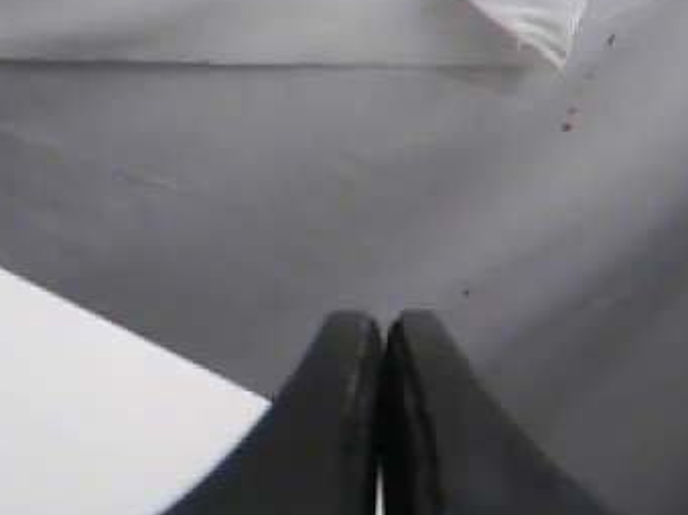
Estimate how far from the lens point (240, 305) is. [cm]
It's 135.3 centimeters away.
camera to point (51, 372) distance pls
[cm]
Approximately 69.9 centimeters.
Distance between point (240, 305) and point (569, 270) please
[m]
That's roughly 0.434 meters.
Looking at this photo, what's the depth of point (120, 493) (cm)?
Depth: 63.6 centimeters.
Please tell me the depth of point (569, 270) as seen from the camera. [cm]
That's 125.8 centimeters.
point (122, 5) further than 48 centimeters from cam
Yes
